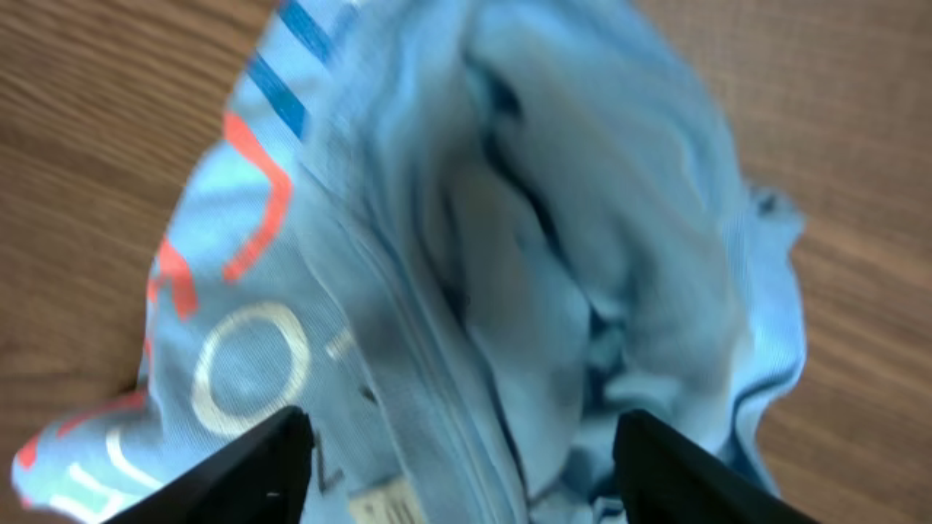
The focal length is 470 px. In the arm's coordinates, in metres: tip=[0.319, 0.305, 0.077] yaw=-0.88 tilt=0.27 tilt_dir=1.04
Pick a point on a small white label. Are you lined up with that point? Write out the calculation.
Small white label: at (383, 502)
Going straight down, the gripper lands at: (466, 403)
Offset right in the picture: about -0.019 m
Offset up in the picture: about -0.026 m
Picture right, in the arm's axes = (cos(yaw), sin(yaw)) = (cos(-0.88), sin(-0.88)) = (0.637, -0.771)
Picture up, in the arm's axes = (-sin(yaw), cos(yaw)) = (0.771, 0.637)
Move = offset right * picture right + offset up * picture up = -0.019 * (0.637, -0.771) + (-0.026) * (0.771, 0.637) = (-0.032, -0.002) m
New position = tip + move = (0.319, 0.305) + (-0.032, -0.002) = (0.287, 0.303) m
Length of the move = sqrt((-0.032)^2 + (-0.002)^2) = 0.032 m
Lined up (within 0.02 m)? 0.032 >= 0.02, so no
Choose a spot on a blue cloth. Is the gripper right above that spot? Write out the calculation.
Blue cloth: at (471, 267)
Going straight down, the gripper lands at: (466, 403)
Offset right in the picture: about 0.000 m
Offset up in the picture: about 0.028 m
Picture right, in the arm's axes = (cos(yaw), sin(yaw)) = (cos(-0.88), sin(-0.88)) = (0.637, -0.771)
Picture up, in the arm's axes = (-sin(yaw), cos(yaw)) = (0.771, 0.637)
Move = offset right * picture right + offset up * picture up = 0.000 * (0.637, -0.771) + 0.028 * (0.771, 0.637) = (0.022, 0.018) m
New position = tip + move = (0.319, 0.305) + (0.022, 0.018) = (0.341, 0.323) m
Length of the move = sqrt(0.022^2 + 0.018^2) = 0.028 m
Lined up (within 0.02 m)? 0.028 >= 0.02, so no
